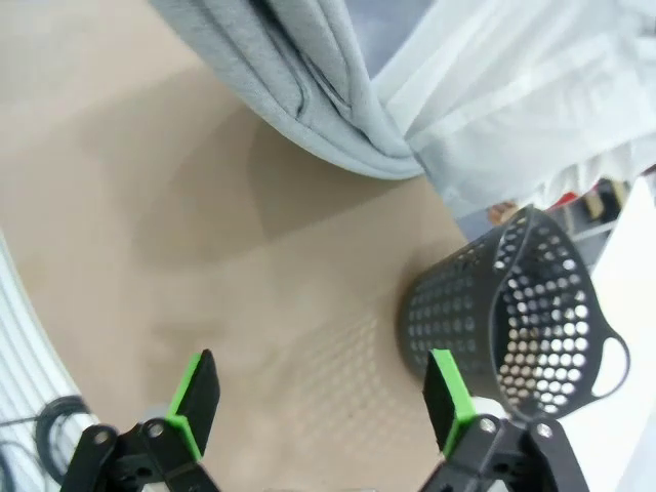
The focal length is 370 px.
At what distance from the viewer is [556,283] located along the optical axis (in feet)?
1.517

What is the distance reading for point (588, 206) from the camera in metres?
2.303

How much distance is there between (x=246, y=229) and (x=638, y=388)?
117.0 cm

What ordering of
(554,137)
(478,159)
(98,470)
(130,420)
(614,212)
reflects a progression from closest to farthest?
(98,470), (130,420), (554,137), (478,159), (614,212)

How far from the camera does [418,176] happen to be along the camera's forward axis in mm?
584

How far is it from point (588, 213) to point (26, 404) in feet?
10.269

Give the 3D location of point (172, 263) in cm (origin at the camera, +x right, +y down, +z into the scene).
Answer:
(-18.5, 0.8, 41.6)

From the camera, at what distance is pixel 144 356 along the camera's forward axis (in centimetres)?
38.0

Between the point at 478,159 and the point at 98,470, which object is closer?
the point at 98,470

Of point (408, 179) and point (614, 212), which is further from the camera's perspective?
point (614, 212)

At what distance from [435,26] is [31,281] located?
1.955 ft

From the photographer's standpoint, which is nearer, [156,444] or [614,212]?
[156,444]

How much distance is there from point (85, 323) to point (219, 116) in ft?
1.065

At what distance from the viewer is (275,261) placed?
465 mm

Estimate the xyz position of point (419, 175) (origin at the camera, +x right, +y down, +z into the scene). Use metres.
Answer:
(0.149, -0.132, 0.584)

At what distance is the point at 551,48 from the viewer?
0.384m

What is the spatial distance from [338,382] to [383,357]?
0.244 feet

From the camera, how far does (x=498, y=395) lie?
33.0cm

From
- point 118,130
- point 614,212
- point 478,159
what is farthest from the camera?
point 614,212

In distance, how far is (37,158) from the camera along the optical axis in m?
0.371

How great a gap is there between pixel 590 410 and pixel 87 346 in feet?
3.244

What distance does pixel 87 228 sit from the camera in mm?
384

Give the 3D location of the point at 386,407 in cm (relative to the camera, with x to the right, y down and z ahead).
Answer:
(8.0, 20.6, 47.8)
